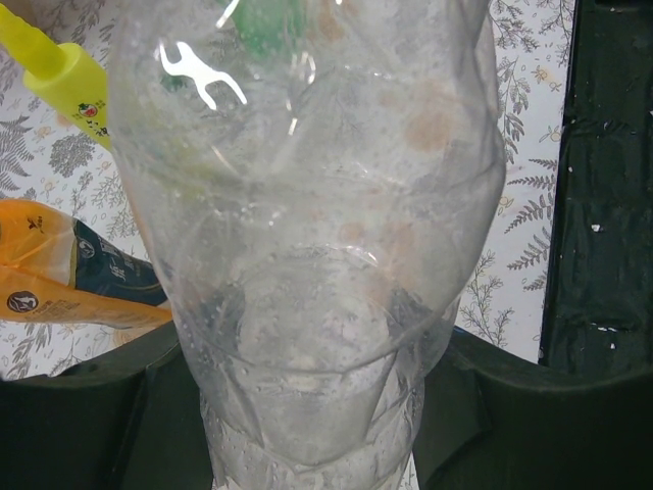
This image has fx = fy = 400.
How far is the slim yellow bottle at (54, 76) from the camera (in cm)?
24.8
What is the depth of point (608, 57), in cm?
34.8
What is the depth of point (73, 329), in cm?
37.9
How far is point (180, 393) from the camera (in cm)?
9.1
